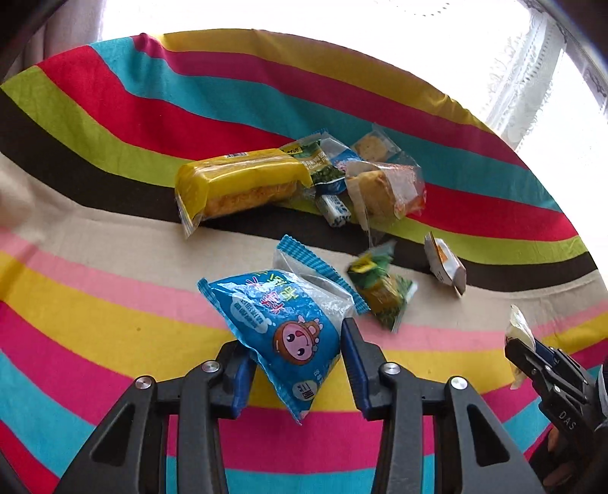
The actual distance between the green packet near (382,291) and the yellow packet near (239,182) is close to 13 centimeters.
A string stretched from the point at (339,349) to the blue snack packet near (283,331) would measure 3 centimeters.
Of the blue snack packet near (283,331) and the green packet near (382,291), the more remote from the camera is the green packet.
